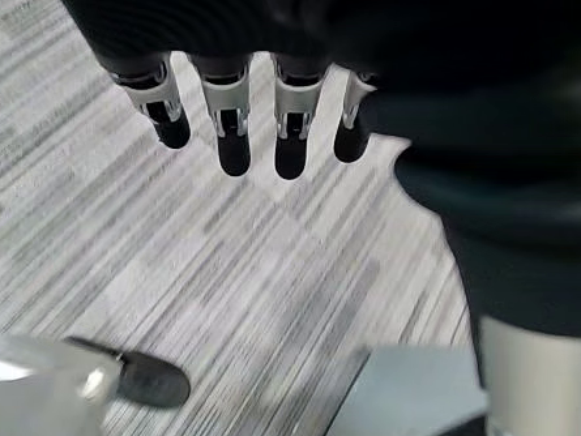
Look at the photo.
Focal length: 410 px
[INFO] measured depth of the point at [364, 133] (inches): 6.5
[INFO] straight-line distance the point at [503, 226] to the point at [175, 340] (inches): 21.3
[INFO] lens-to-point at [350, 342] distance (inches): 25.0
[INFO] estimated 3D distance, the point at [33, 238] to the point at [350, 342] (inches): 18.5
